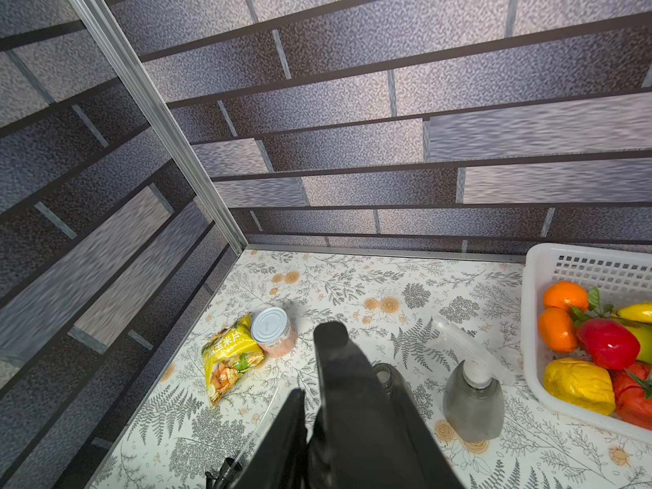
what is distance of the snack bag seen at [232, 365] to the camera
(a) 35.3 cm
(b) 23.5 cm
(c) 15.6 cm
(d) 53.1 cm
Answer:
d
What's the depth to the white nozzle seen at [472, 355]?
(a) 28.3 cm
(b) 81.3 cm
(c) 16.7 cm
(d) 48.0 cm
Answer:
a
So how far away from us is pixel [632, 174] in this picture?
(a) 80.3 cm
(b) 42.8 cm
Answer:
b
what is distance of pixel [157, 24] to the camera
(a) 29.5 cm
(b) 160.4 cm
(c) 91.3 cm
(d) 51.9 cm
Answer:
d
From this vantage point, how far off is pixel [150, 450]?
(a) 111.0 cm
(b) 50.6 cm
(c) 243.8 cm
Answer:
b
